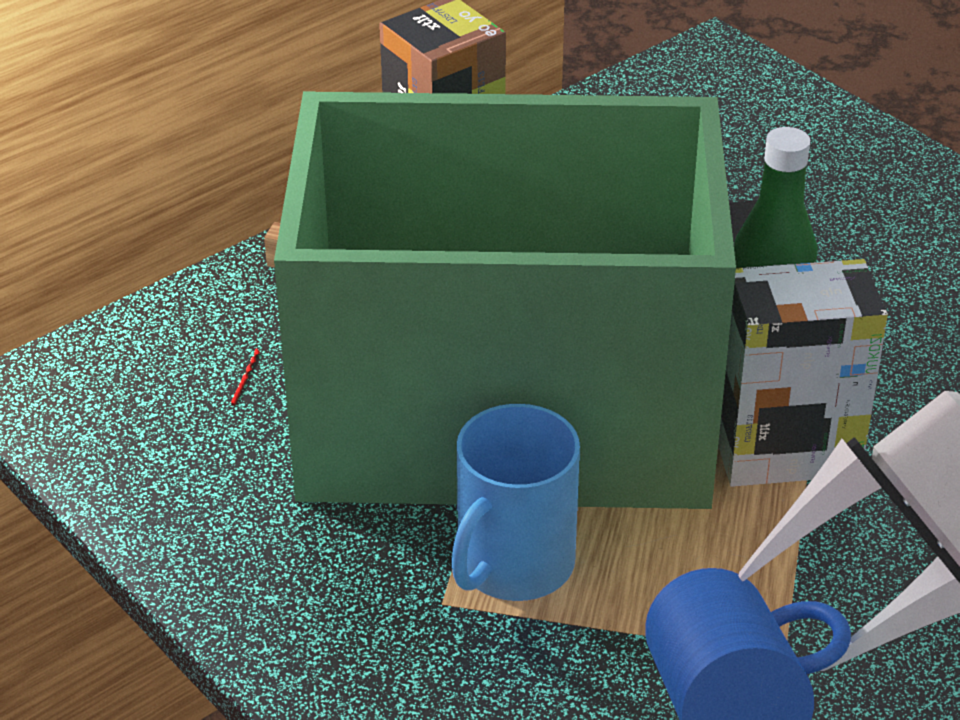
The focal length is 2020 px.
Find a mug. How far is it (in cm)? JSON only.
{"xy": [735, 649], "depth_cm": 108.5}
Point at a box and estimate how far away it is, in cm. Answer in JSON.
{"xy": [798, 368], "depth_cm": 140.0}
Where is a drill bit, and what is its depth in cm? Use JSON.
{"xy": [244, 379], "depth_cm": 155.5}
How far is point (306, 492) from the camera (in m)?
1.452
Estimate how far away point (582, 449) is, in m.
1.417
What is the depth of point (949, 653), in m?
1.348
